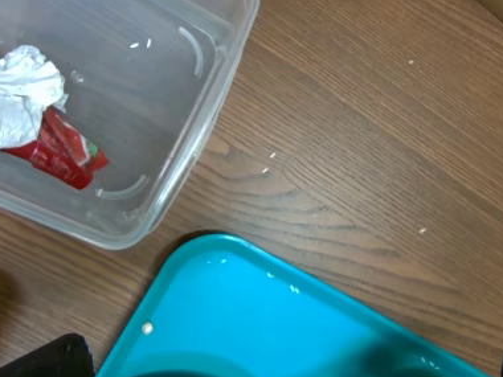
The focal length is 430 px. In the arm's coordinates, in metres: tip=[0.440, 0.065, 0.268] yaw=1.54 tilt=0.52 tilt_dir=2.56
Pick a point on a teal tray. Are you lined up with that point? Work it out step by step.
Teal tray: pixel (262, 335)
Spot straight below the gripper: (202, 241)
Error right in the image ≈ 0.053 m
Error up in the image ≈ -0.083 m
Image right, in the arm's axes = (cos(yaw), sin(yaw)) = (cos(1.54), sin(1.54)) = (0.031, 1.000)
Image up, in the arm's axes = (-sin(yaw), cos(yaw)) = (-1.000, 0.031)
Move = error right * image right + error up * image up = 0.053 * (0.031, 1.000) + (-0.083) * (-1.000, 0.031) = (0.085, 0.050) m
Target = tip + move = (0.440, 0.065) + (0.085, 0.050) = (0.525, 0.115) m
Distance to move = sqrt(0.085^2 + 0.050^2) = 0.099 m
Lined up (within 0.02 m)? 0.099 >= 0.02, so no
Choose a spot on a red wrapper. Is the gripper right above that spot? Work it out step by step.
Red wrapper: pixel (62, 154)
Spot straight below the gripper: (202, 241)
Error right in the image ≈ -0.098 m
Error up in the image ≈ 0.064 m
Image right, in the arm's axes = (cos(yaw), sin(yaw)) = (cos(1.54), sin(1.54)) = (0.031, 1.000)
Image up, in the arm's axes = (-sin(yaw), cos(yaw)) = (-1.000, 0.031)
Move = error right * image right + error up * image up = -0.098 * (0.031, 1.000) + 0.064 * (-1.000, 0.031) = (-0.067, -0.096) m
Target = tip + move = (0.440, 0.065) + (-0.067, -0.096) = (0.373, -0.031) m
Distance to move = sqrt((-0.067)^2 + (-0.096)^2) = 0.117 m
Lined up (within 0.02 m)? 0.117 >= 0.02, so no
